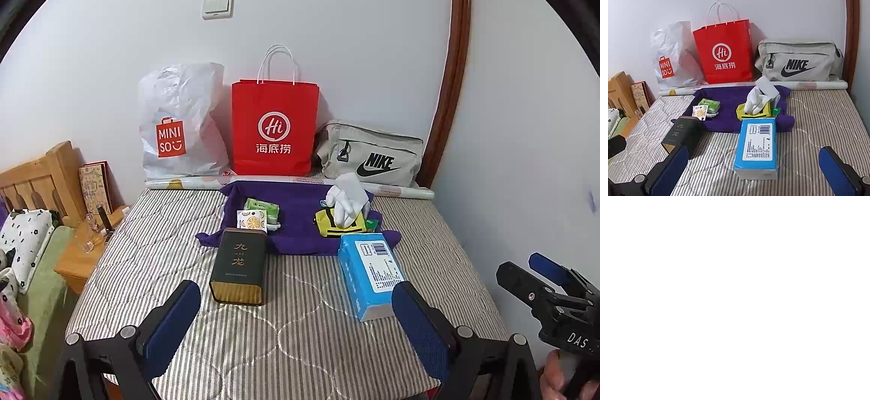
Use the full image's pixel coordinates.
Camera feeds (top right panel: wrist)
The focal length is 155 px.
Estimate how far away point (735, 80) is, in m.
0.70
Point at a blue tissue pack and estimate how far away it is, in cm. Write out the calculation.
Location: (757, 147)
Edges: (736, 149), (776, 148)
Size in the image = √((776 − 736)² + (149 − 148)²) = 40 px
Physical size ≈ 9.0 cm
Distance = focal length × physical size / size in the image = 155 × 9.0 / 40 = 34.9 cm
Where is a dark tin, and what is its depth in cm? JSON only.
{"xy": [681, 134], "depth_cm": 38.9}
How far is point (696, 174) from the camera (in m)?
0.35
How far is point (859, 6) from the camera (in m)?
0.47
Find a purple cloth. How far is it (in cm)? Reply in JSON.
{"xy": [730, 107], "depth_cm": 56.1}
